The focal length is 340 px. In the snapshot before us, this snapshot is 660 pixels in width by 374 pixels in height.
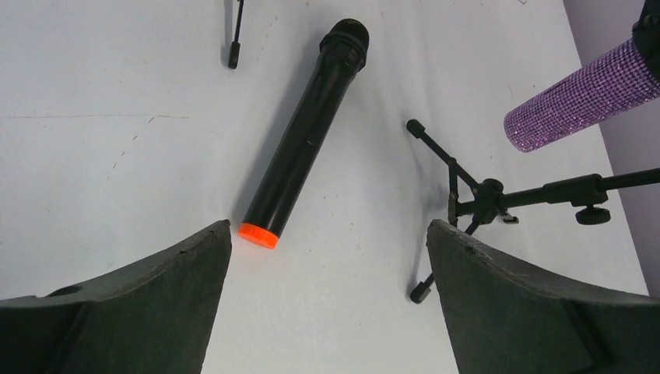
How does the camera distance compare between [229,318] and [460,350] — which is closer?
[460,350]

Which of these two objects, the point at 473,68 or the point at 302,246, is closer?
the point at 302,246

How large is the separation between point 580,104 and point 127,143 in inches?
12.75

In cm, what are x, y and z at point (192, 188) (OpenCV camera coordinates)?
(-11.4, 0.1, 27.1)

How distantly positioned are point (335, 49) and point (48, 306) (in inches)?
12.24

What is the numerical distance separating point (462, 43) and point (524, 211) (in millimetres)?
255

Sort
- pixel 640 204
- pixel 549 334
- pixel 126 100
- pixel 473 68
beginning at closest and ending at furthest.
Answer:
pixel 549 334 → pixel 126 100 → pixel 473 68 → pixel 640 204

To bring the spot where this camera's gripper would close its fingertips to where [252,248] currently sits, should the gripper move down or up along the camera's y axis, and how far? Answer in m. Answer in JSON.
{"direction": "down", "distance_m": 0.033}

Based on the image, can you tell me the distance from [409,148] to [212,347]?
0.924 feet

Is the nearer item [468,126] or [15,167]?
[15,167]

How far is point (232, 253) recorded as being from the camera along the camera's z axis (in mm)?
274

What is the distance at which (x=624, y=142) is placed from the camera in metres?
0.632

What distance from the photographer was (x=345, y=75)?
32.2cm

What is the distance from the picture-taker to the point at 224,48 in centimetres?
31.2

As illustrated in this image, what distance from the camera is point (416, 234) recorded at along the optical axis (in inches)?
14.36

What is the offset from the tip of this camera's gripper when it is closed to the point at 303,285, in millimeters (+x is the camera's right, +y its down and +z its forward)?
(-24, 67, 146)

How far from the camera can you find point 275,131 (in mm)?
316

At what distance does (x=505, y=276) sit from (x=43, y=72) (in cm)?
31.9

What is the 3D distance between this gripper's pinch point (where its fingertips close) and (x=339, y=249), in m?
0.175

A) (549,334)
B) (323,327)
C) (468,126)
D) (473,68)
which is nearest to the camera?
(549,334)

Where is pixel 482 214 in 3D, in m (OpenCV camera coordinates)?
(0.152, 0.028, 0.340)

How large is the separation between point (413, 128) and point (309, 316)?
0.758 ft

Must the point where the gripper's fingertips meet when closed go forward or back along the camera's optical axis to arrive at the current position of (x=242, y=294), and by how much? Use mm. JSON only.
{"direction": "forward", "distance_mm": 121}

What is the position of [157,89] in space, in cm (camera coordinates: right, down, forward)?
(-14.5, -8.1, 27.6)

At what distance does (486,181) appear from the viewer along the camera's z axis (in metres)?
0.349

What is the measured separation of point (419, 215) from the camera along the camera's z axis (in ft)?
1.227

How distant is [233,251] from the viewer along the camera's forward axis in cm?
27.5
